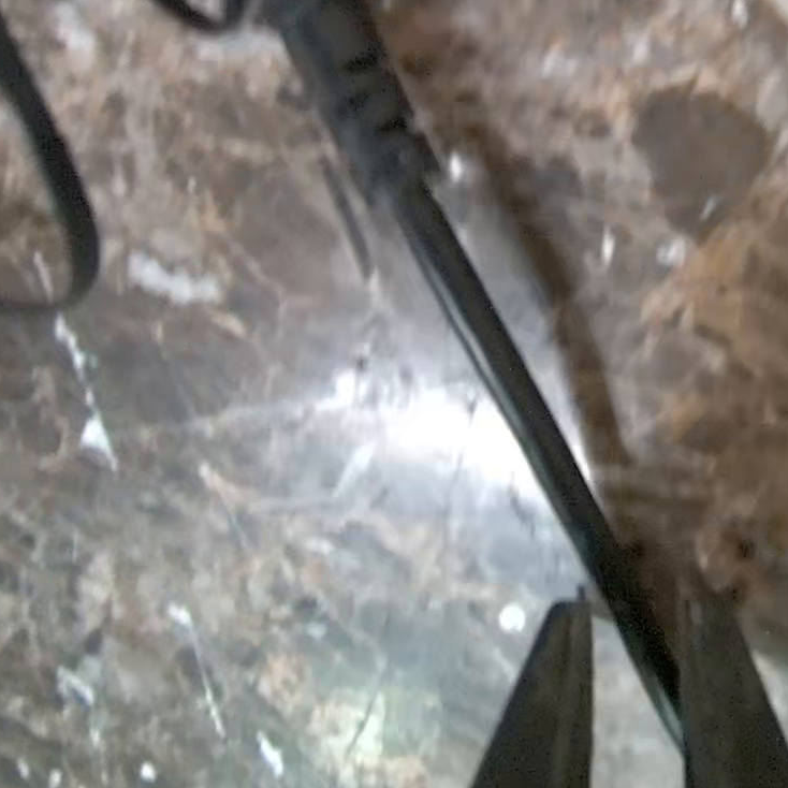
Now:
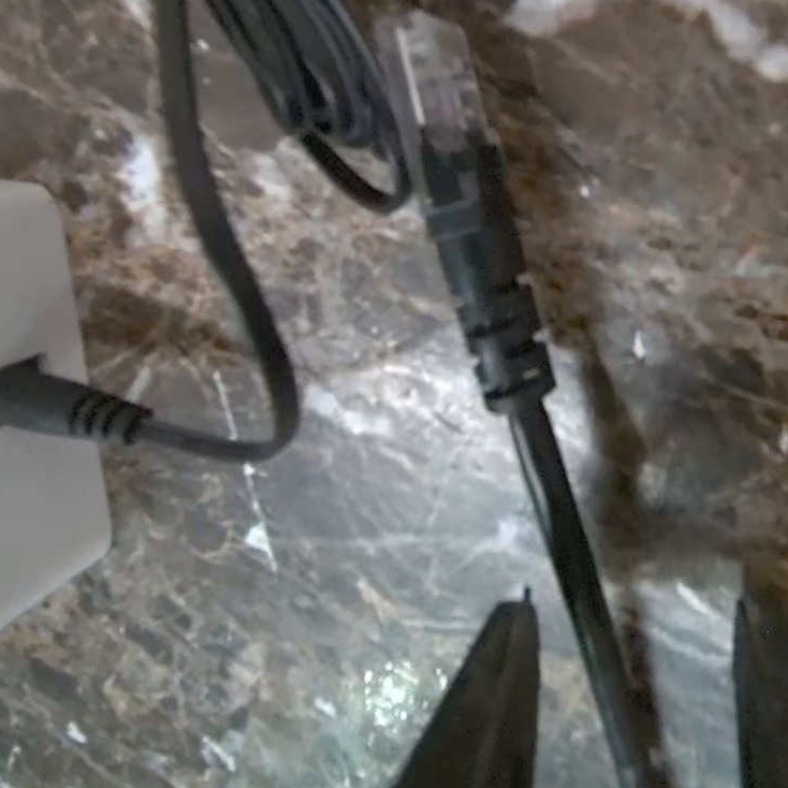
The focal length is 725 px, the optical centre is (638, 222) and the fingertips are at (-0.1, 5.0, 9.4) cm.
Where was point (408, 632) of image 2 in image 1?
[256, 517]
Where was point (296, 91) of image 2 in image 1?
out of view
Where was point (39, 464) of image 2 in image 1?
out of view
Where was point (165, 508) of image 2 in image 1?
out of view
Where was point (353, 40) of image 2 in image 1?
out of view
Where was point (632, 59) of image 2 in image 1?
out of view
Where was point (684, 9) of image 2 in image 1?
out of view
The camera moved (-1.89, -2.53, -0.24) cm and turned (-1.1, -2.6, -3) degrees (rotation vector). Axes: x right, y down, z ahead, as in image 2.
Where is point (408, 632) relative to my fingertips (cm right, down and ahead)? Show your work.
Match in image 1: (256, 517)
Lens distortion: small
Corrected for the turn = (256, 517) rotated by (1.1, 2.6, 3) degrees = (286, 476)
Disparity in y = 476 - 632 = -156 px
Pixels from centre = 476 - 222 = 254 px
Depth = (focal length × move down - pixels from centre × move ahead) / disparity = (725 × (-2.53) - 254 × (-0.24)) / (-156) = (-1834.25 - (-60.96)) / (-156) = -1773.29 / (-156) = 11.4 cm
Right of the camera ≈ -3.6 cm
Down from the camera ≈ 6.1 cm
Offset = (right, down, depth) - fingertips = (-3.6, 6.1, 11.4) - (-0.1, 5.0, 9.4) = (-3.5, 1.1, 2.0) cm
Between the fingers? maybe
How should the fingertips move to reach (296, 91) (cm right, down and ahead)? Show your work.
Match in image 1: out of view, so can't triangulate
Estimated depth ≈ 8.9 cm
Right of the camera = (x - centre x) × depth / focal length = (296 - 638) × 8.9 / 725 = -4.2 cm
Down from the camera = (y - centre y) × depth / focal length = (91 - 222) × 8.9 / 725 = -1.6 cm
Offset = (right, down, depth) - fingertips = (-4.2, -1.6, 8.9) - (-0.1, 5.0, 9.4) = (-4.1, -6.6, -0.5) cm
Between the fingers? no
